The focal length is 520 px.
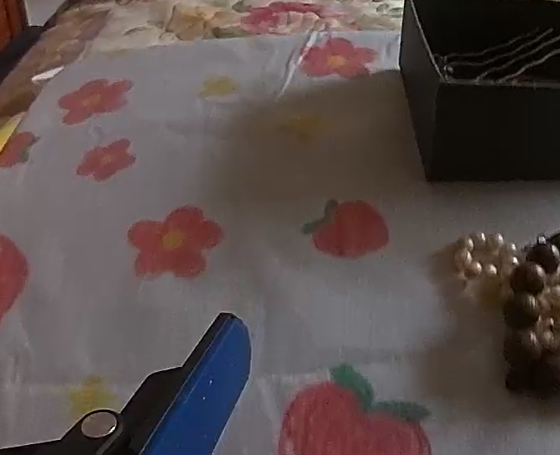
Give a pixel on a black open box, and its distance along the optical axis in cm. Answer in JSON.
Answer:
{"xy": [527, 104], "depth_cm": 20.6}

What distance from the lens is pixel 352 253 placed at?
0.713ft

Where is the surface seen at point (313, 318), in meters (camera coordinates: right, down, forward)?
(0.012, 0.035, 0.196)

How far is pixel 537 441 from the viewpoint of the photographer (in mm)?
147

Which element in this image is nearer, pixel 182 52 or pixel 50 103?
pixel 50 103

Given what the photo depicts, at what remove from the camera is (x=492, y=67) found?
0.302 metres

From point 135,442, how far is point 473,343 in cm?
13.9

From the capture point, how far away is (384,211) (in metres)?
0.234

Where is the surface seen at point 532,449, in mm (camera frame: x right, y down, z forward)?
(78, 76, 146)

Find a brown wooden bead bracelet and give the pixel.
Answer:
(548, 331)

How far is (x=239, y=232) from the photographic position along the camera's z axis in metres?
0.232

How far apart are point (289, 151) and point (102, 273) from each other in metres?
0.116

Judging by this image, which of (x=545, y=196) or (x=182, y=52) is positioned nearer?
(x=545, y=196)

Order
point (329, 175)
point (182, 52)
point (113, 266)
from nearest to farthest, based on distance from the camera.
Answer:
point (113, 266)
point (329, 175)
point (182, 52)

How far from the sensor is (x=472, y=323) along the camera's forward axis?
18.6 cm

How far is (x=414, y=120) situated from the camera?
27.1 cm

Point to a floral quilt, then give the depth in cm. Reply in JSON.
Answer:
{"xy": [263, 3], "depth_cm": 113.6}

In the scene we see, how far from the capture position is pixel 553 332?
16.3cm

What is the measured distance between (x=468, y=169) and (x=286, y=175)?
0.293 ft

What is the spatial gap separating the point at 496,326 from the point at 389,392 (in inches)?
1.98
